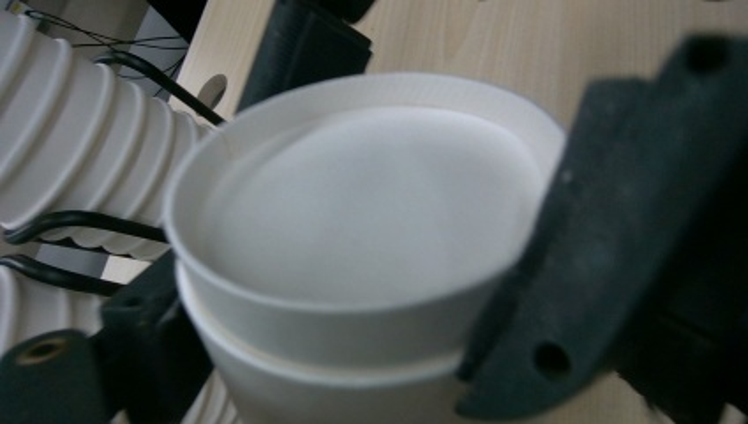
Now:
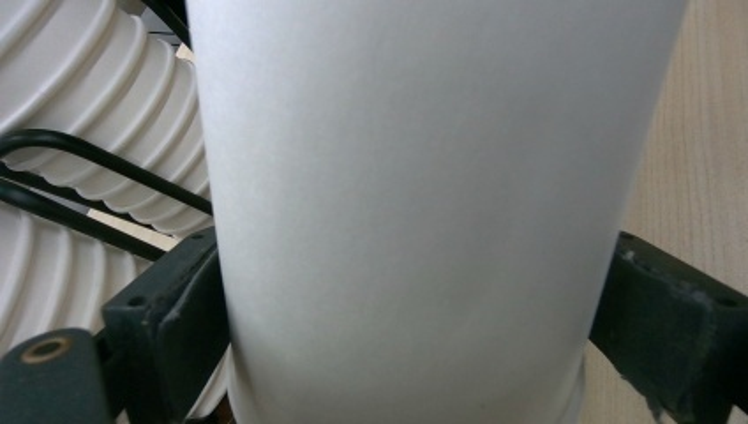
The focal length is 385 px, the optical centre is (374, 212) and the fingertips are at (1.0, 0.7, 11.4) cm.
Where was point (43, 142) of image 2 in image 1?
[67, 222]
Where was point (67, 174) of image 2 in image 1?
[93, 238]
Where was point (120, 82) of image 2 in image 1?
[128, 155]
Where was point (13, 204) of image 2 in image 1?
[49, 283]
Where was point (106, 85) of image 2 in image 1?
[116, 161]
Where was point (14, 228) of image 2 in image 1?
[55, 301]
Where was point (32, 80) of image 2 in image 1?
[51, 172]
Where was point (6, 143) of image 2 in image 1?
[38, 227]
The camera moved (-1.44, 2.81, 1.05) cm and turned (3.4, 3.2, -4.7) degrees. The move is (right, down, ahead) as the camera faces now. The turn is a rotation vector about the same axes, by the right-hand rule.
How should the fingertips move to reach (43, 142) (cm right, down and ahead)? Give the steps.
Same point in image 1: (67, 222)
Lens distortion: small
With the camera's turn undone = (67, 222) rotated by (-3.4, -3.2, 4.7) degrees = (29, 219)
Parallax in y = 219 - 142 = 77 px
Pixels from centre = 219 - 212 = 7 px
Depth = (focal length * move down - pixels from centre * move ahead) / parallax = (385 * 2.81 - 7 * 1.05) / 77 = (1081.85 - 7.35) / 77 = 1074.5 / 77 = 14.0 cm
Right of the camera: about -12.2 cm
Down from the camera: about -2.6 cm
Offset = (right, down, depth) - fingertips = (-12.2, -2.6, 14.0) - (1.0, 0.7, 11.4) = (-13.2, -3.3, 2.6) cm
Between the fingers? no
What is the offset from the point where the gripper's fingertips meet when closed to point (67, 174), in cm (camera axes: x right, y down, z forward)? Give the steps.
Same point in image 1: (93, 238)
Lens distortion: small
With the camera's turn undone = (93, 238) rotated by (-3.4, -3.2, 4.7) degrees = (55, 237)
Parallax in y = 237 - 174 = 63 px
Pixels from centre = 237 - 212 = 25 px
Depth = (focal length * move down - pixels from centre * move ahead) / parallax = (385 * 2.81 - 25 * 1.05) / 63 = (1081.85 - 26.25) / 63 = 1055.6 / 63 = 16.8 cm
Right of the camera: about -13.6 cm
Down from the camera: about -1.7 cm
Offset = (right, down, depth) - fingertips = (-13.6, -1.7, 16.8) - (1.0, 0.7, 11.4) = (-14.6, -2.4, 5.4) cm
Between the fingers? no
